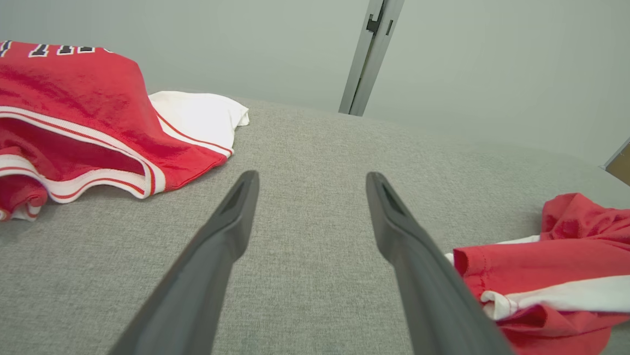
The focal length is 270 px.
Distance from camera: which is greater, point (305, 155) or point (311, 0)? Point (311, 0).
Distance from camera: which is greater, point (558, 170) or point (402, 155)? Point (558, 170).
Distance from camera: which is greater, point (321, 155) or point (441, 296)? Point (321, 155).
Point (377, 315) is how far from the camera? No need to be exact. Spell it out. Seven inches.
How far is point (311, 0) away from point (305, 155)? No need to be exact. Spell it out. Eighteen inches.
